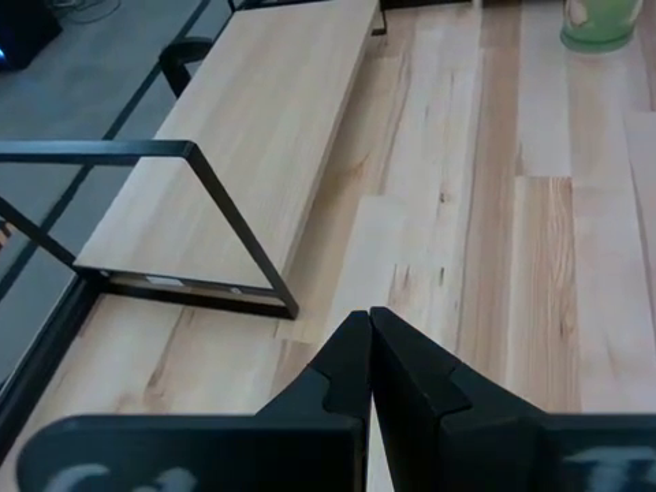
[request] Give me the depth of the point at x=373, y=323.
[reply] Looking through the camera, the point at x=373, y=323 is about 9.5 cm away.
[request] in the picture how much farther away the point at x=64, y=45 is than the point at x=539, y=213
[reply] In this image, the point at x=64, y=45 is behind the point at x=539, y=213 by roughly 249.0 cm.
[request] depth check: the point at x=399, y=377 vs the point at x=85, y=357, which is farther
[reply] Of the point at x=399, y=377 and the point at x=85, y=357, the one farther from the camera is the point at x=85, y=357.
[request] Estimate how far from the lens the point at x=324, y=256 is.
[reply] The depth at the point at x=324, y=256 is 38.1 cm.
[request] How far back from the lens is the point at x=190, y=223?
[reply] Seen from the camera, the point at x=190, y=223 lies at a depth of 37.8 cm.
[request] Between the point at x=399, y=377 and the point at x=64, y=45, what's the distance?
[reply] The straight-line distance between the point at x=399, y=377 and the point at x=64, y=45 is 351.7 cm.
